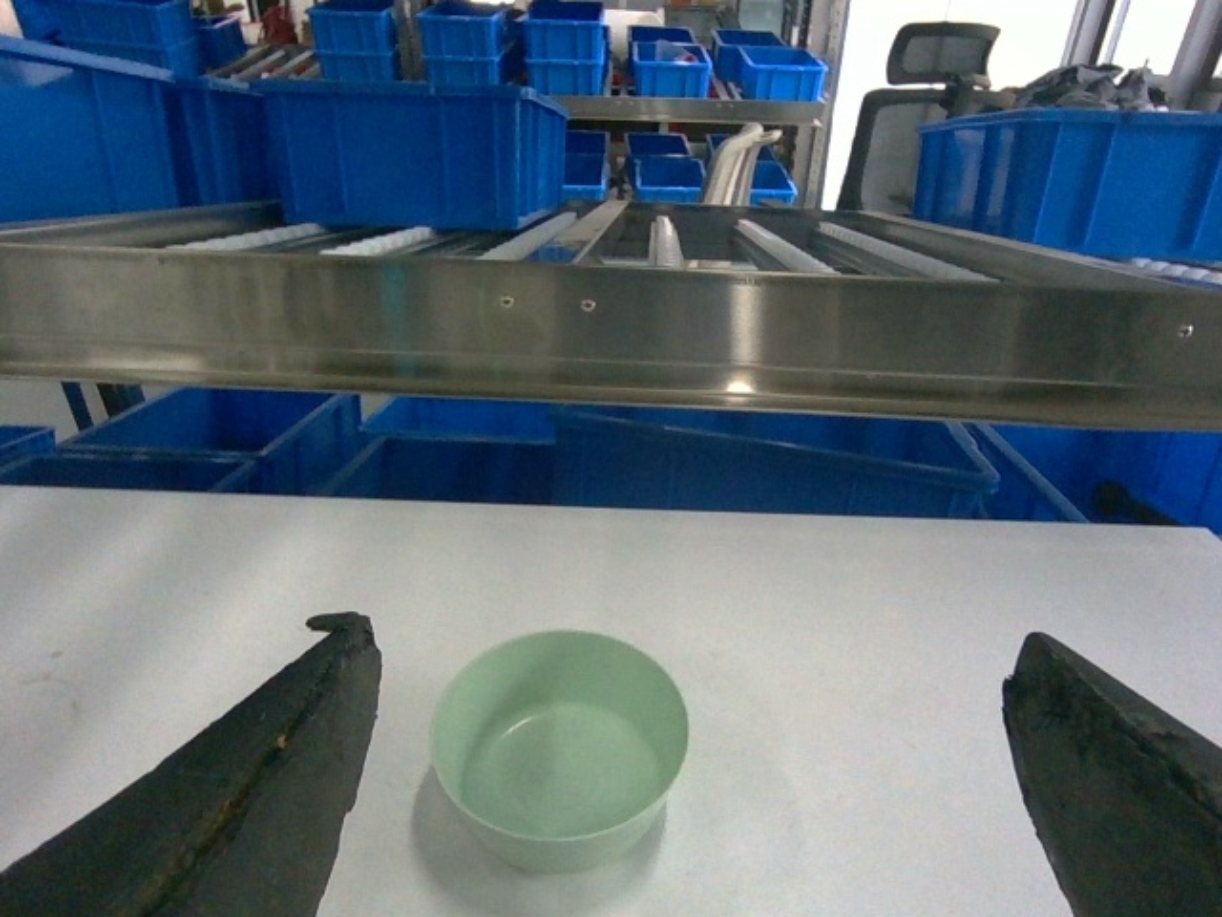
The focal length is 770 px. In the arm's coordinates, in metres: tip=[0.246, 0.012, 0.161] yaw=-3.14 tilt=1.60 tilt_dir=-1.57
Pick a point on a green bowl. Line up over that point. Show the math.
Green bowl: at (558, 747)
Spot straight below the gripper: below the picture
Offset right in the picture ≈ -0.044 m
Offset up in the picture ≈ 0.201 m
Picture right, in the arm's axes = (cos(yaw), sin(yaw)) = (cos(-3.14), sin(-3.14)) = (-1.000, -0.002)
Picture up, in the arm's axes = (-sin(yaw), cos(yaw)) = (0.002, -1.000)
Move = offset right × picture right + offset up × picture up = -0.044 × (-1.000, -0.002) + 0.201 × (0.002, -1.000) = (0.044, -0.201) m
Target = tip + move = (0.246, 0.012) + (0.044, -0.201) = (0.290, -0.189) m
Length of the move = √(0.044² + (-0.201)²) = 0.206 m
Lined up before the move (within 0.02 m)? 0.206 ≥ 0.02, so no
